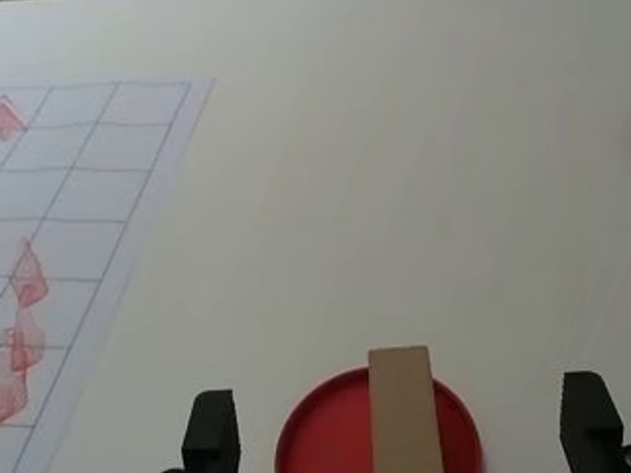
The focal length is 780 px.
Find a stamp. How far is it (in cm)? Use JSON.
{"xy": [409, 442], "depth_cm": 21.0}
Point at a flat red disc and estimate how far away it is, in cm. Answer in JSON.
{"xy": [316, 466], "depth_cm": 24.3}
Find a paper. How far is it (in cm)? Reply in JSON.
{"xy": [83, 205], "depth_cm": 34.5}
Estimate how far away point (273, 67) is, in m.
0.402
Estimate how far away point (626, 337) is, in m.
0.277
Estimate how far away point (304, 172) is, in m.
0.348
